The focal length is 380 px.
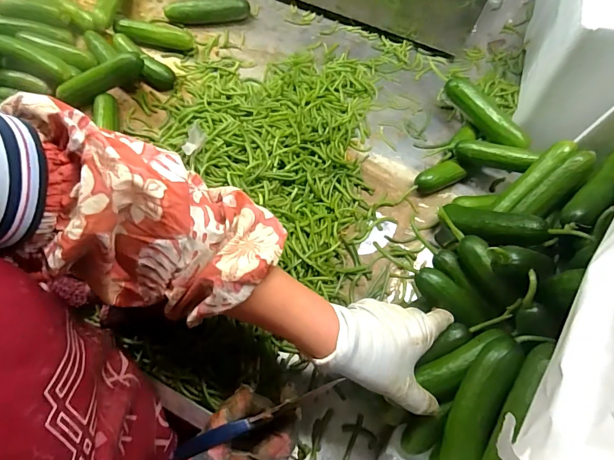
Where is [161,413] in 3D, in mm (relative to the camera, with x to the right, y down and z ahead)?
(-146, 184, 373)

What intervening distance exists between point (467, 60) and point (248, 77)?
13.70 inches

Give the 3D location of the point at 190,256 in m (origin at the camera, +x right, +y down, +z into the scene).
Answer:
(-0.082, 0.019, 0.263)

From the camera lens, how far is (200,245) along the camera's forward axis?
0.262 m

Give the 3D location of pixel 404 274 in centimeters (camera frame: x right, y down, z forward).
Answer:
(12.0, 5.5, 46.7)

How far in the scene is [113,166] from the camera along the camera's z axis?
239mm

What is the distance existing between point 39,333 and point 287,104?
0.416m

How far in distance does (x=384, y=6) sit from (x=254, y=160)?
377 mm

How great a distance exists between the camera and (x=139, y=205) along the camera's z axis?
247mm

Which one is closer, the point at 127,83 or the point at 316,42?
the point at 127,83

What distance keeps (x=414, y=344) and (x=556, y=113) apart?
14.20 inches

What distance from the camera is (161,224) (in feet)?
0.828

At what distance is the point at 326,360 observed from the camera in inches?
11.56

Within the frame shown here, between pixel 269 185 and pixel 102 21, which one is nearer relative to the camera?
pixel 269 185

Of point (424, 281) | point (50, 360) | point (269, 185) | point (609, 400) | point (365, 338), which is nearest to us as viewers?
point (609, 400)

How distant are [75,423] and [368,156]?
0.440m

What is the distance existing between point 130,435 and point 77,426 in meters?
0.103

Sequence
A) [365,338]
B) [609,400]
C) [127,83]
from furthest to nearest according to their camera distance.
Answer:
[127,83]
[365,338]
[609,400]

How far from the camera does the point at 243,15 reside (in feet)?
1.993

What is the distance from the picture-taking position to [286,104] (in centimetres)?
53.0

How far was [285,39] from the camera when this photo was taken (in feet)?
1.991

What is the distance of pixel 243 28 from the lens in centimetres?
61.4

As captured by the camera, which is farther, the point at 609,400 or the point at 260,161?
the point at 260,161
